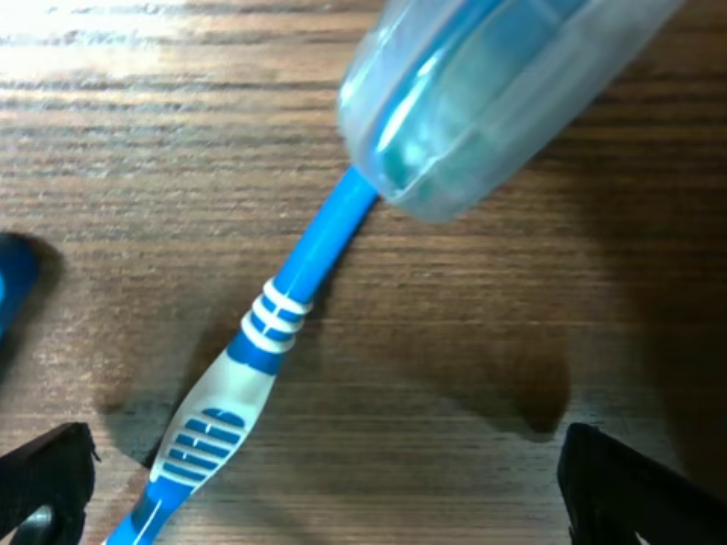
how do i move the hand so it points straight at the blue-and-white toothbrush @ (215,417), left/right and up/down 0.018 m to the left and 0.015 m up should do it.
